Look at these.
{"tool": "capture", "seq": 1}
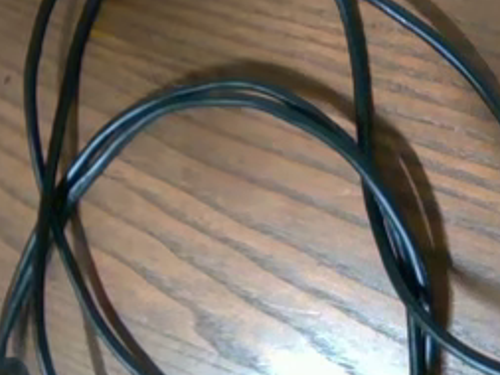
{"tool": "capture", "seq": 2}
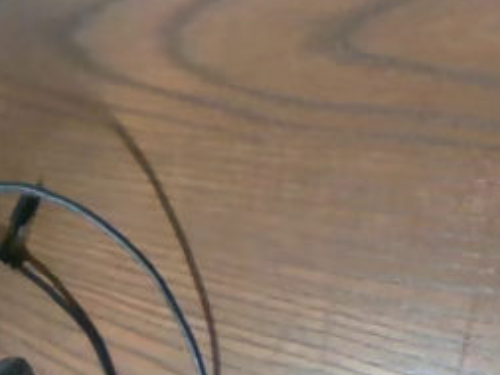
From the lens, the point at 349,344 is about 309mm away.
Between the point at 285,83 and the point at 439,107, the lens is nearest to the point at 439,107.
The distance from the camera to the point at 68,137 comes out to 427mm.
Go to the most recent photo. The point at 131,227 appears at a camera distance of 392mm.
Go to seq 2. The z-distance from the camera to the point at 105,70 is 412mm.
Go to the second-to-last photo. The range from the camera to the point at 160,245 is 243mm.
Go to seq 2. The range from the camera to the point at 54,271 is 426mm.
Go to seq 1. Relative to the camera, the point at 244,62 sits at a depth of 229mm.
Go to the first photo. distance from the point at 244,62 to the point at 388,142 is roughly 60mm
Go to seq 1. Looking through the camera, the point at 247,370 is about 227mm away.
